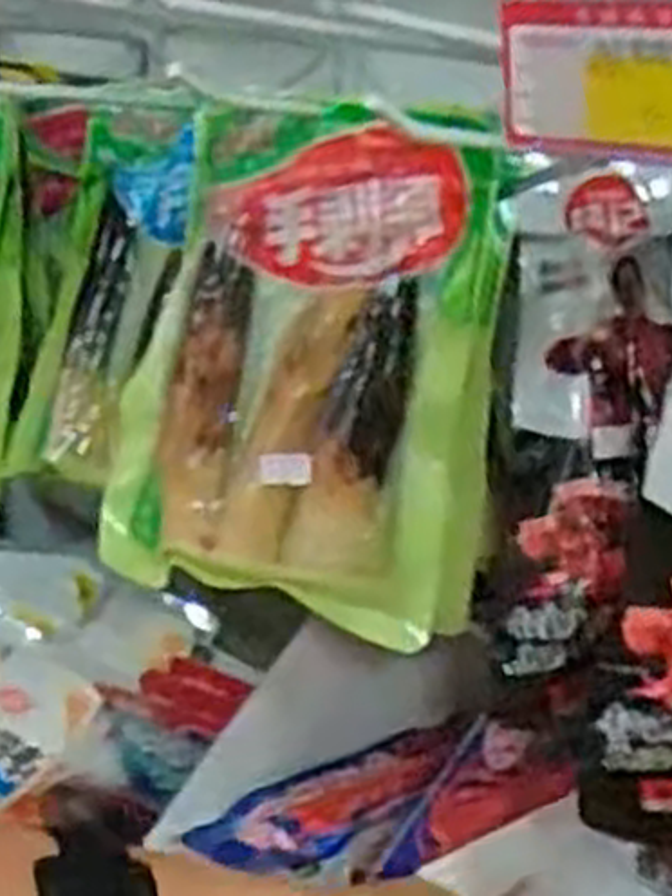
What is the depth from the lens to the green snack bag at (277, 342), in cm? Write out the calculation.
Edge pixels: (342, 100), (346, 632)
True size parallel to the image plane ≈ 21.3 cm
Size in pixels = √((346 − 342)² + (632 − 100)²) = 532 px
Focal length ≈ 1450 px
Depth = focal length × true size ÷ size in pixels = 1450 × 21.3 ÷ 532 = 58.1 cm
